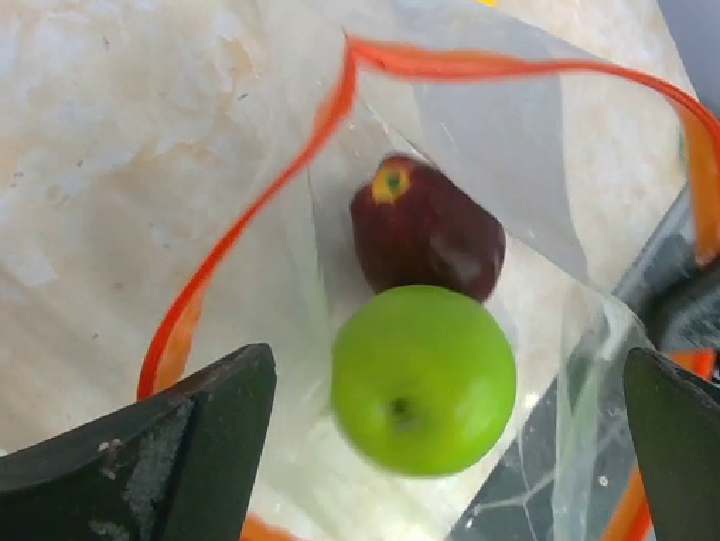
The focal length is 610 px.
* **the zipper at x=214, y=258 z distance from camera (mm):** 292
* **the maroon fruit at x=425, y=225 depth estimate (mm):** 279
* **the point at x=320, y=401 farther than the point at x=105, y=254 by (mm):** 46
* **the green fruit at x=425, y=380 distance from lens (mm):** 232
* **closer one (the point at x=381, y=405, the point at x=86, y=146):** point at x=381, y=405
* **the point at x=255, y=500 or the point at x=347, y=181 in front:** point at x=255, y=500
